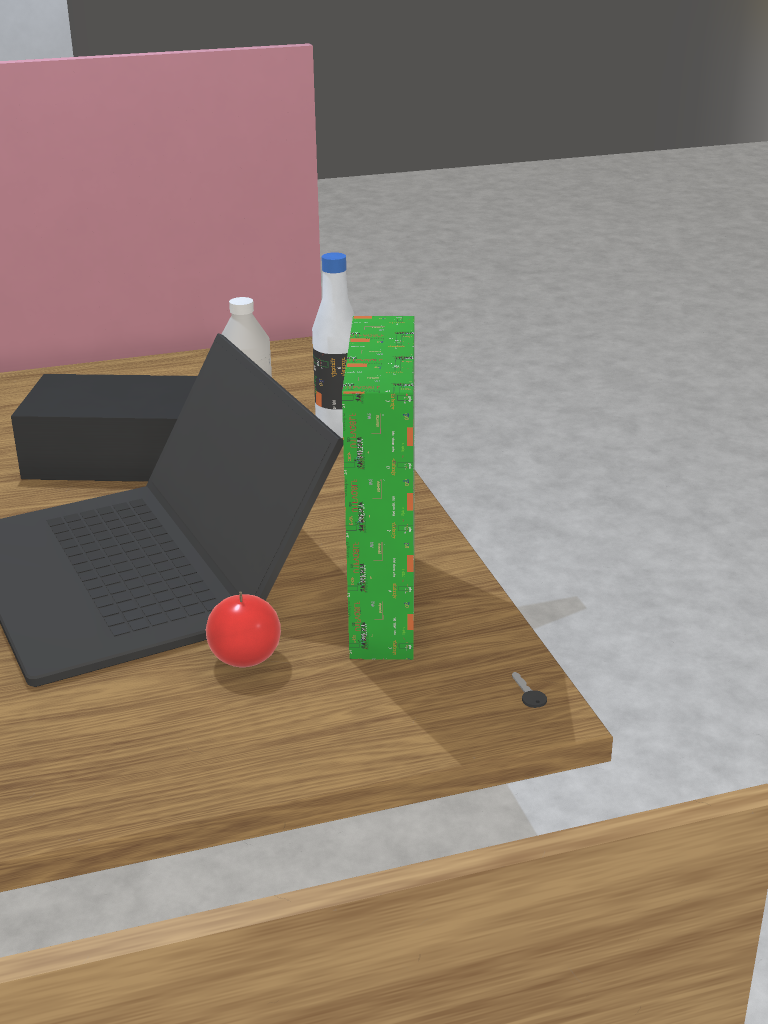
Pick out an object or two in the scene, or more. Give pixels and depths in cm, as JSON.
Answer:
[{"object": "key", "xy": [530, 694], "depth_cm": 116.7}, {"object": "bottle", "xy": [331, 341], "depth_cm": 160.1}]

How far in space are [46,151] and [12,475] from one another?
47.9cm

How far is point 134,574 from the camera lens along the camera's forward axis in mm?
1341

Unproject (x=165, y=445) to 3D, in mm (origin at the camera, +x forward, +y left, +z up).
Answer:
(1512, 256, 78)

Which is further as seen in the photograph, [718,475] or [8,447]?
[718,475]

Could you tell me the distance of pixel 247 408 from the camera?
137.9 centimetres

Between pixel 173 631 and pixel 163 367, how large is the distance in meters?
0.725

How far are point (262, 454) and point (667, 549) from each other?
1668 mm

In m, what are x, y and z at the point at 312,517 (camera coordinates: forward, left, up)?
(1.474, 0.082, -0.006)

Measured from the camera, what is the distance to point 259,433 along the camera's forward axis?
4.413ft

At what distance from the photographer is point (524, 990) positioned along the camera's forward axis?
35.10 inches

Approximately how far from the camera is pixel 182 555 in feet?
4.512

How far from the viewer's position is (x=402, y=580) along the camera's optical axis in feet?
3.873

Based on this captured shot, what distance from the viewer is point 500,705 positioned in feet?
3.799

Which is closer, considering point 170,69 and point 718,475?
point 170,69

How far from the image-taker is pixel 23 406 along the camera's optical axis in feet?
5.088

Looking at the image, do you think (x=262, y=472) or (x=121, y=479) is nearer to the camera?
(x=262, y=472)

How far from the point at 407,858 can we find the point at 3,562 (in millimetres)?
898
